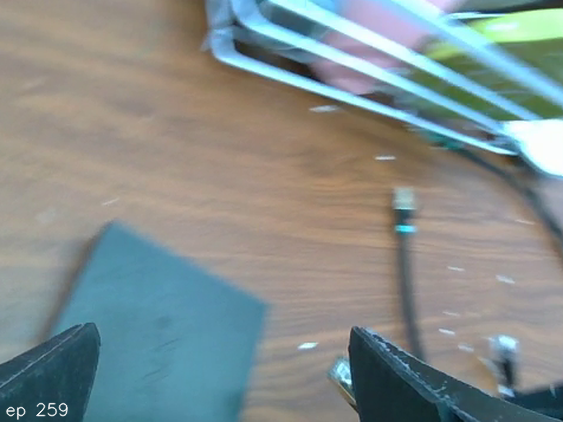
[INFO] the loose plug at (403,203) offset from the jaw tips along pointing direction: 21.3cm
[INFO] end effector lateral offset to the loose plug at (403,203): right 14.1cm
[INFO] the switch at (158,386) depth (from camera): 21.1cm
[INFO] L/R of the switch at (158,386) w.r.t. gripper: left
